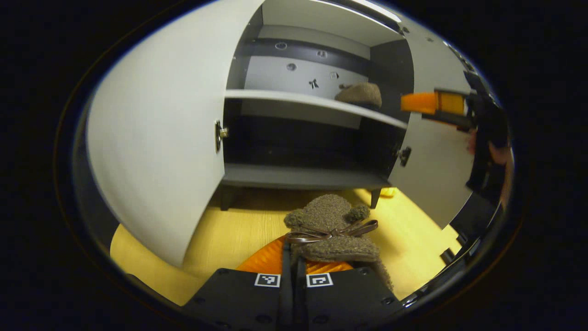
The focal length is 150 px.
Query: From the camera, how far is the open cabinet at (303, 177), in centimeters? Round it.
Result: 35 cm
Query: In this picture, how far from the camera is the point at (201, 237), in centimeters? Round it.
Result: 25 cm
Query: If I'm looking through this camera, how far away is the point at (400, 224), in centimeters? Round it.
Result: 37 cm
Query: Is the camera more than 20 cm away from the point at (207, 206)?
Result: yep
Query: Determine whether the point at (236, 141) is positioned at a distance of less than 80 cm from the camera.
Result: yep
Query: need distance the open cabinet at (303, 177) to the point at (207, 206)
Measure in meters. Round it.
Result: 0.28 m
